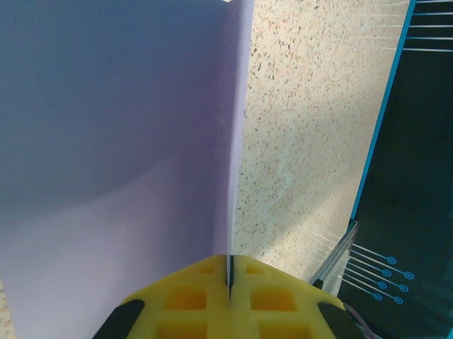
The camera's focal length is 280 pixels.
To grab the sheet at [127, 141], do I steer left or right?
left
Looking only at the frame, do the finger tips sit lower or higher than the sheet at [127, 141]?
lower
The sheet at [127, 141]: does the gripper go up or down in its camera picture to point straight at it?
up
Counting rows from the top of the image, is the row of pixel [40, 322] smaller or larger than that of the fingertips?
larger
